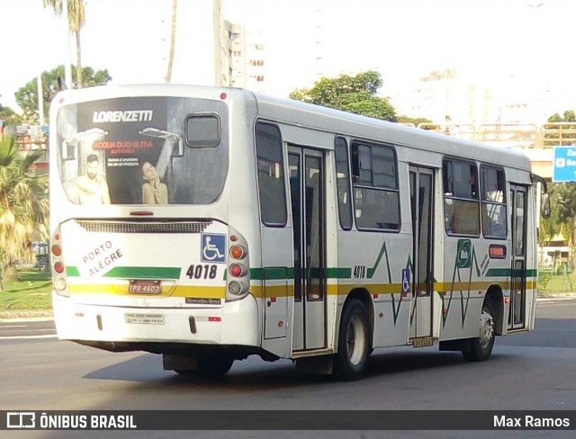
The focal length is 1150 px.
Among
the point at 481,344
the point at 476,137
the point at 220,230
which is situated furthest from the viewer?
the point at 476,137

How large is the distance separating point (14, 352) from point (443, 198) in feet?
23.0

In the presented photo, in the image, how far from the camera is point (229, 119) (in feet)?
39.5

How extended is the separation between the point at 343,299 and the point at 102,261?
306 cm

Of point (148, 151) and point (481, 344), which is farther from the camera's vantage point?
point (481, 344)

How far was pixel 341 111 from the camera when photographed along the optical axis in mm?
14273

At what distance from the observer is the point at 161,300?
12008 millimetres

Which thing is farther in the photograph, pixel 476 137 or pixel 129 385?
pixel 476 137

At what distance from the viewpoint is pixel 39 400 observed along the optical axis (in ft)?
38.3

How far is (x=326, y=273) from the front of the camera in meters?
13.5

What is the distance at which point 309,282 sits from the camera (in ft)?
43.2

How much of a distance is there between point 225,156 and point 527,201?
8931 mm

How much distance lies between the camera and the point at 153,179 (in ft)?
39.9

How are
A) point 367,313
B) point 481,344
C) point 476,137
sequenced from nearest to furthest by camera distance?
point 367,313
point 481,344
point 476,137

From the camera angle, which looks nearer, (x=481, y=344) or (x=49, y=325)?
(x=481, y=344)

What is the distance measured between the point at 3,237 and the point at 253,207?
2805cm

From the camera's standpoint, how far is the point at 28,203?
129 feet

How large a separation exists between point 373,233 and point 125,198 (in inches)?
142

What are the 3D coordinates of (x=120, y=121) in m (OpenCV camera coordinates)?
(-1.79, -1.04, 12.29)

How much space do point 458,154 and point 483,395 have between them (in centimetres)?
512

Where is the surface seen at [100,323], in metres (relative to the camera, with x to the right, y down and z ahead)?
(-1.99, 1.10, 12.23)

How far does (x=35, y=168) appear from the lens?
1626 inches

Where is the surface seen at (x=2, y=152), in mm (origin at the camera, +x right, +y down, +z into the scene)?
(-9661, -2267, 38969)
